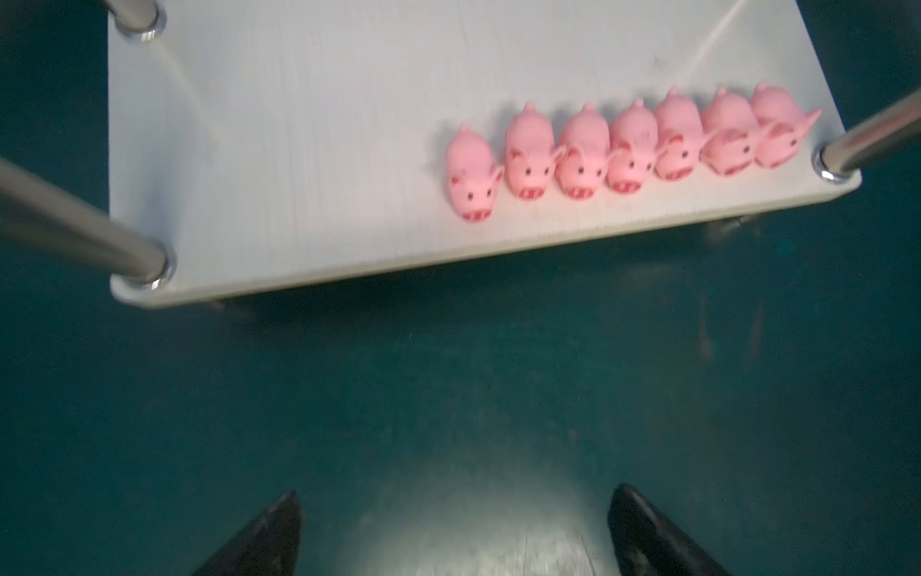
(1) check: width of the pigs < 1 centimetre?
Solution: No.
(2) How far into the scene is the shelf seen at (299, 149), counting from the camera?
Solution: Approximately 20.7 centimetres.
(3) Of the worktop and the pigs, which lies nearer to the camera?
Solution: The pigs.
